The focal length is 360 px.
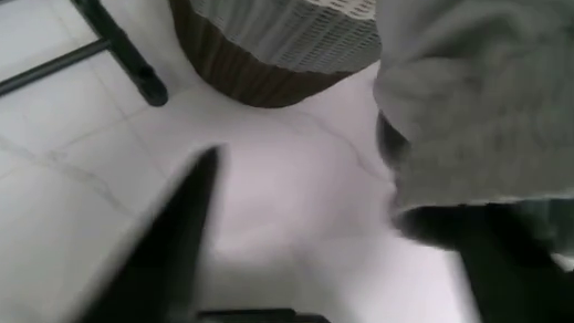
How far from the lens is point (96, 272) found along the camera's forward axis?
22.05 inches

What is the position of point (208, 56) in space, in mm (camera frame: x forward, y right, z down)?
(615, -133, -179)

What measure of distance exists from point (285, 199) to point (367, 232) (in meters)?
0.197

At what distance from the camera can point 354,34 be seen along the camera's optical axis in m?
0.484

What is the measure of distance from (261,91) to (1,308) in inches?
20.02

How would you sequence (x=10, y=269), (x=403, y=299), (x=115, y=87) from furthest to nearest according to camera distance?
(x=403, y=299)
(x=115, y=87)
(x=10, y=269)

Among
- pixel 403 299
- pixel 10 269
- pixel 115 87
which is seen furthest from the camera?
pixel 403 299

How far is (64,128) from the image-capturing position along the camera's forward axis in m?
0.589

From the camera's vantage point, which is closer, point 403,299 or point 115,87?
point 115,87

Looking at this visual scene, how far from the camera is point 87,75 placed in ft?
2.039

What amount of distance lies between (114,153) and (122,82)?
131 mm

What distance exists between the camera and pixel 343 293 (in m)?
0.709

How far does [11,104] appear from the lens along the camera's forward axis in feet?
1.866

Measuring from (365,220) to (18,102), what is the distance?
665 mm

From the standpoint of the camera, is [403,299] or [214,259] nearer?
[214,259]

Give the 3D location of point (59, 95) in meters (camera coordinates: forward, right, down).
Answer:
(0.598, -0.378, -0.109)

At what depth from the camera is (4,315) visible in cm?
50.7

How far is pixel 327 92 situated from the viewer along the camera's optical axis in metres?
0.802

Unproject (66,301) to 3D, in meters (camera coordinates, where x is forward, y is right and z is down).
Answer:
(0.538, -0.331, 0.211)

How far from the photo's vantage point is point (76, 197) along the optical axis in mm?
574

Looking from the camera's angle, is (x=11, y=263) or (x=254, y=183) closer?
(x=11, y=263)

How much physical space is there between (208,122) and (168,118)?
0.072 m

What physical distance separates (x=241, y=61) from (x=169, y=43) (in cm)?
20.5
